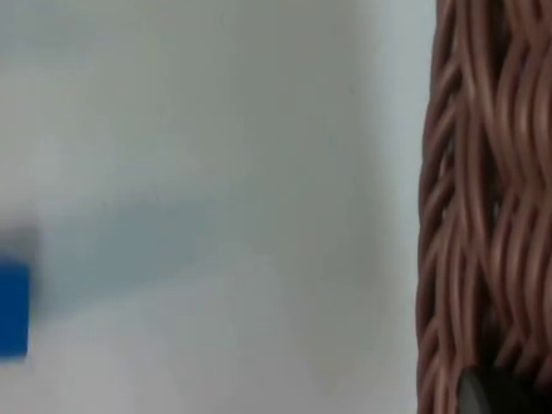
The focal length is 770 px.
<question>I need to know: is the spot at x=228, y=16 over 0.1 meters from the camera?
(1) No
(2) Yes</question>
<answer>(2) Yes</answer>
<question>From the camera, how far is the spot at x=327, y=227?
(1) 0.312 meters
(2) 0.169 meters</question>
<answer>(1) 0.312 meters</answer>
<question>Which sits further from the lens, the spot at x=170, y=283 or the spot at x=3, y=317?
(1) the spot at x=170, y=283
(2) the spot at x=3, y=317</question>
<answer>(1) the spot at x=170, y=283</answer>
<question>How far does the spot at x=155, y=344 lie from the point of view of this shot?
(1) 0.506 meters
(2) 0.150 meters
(3) 0.276 meters
(4) 0.082 meters</question>
<answer>(3) 0.276 meters</answer>
<question>What depth does the camera see the spot at x=27, y=131 at?
(1) 0.251 meters
(2) 0.484 meters</question>
<answer>(1) 0.251 meters</answer>
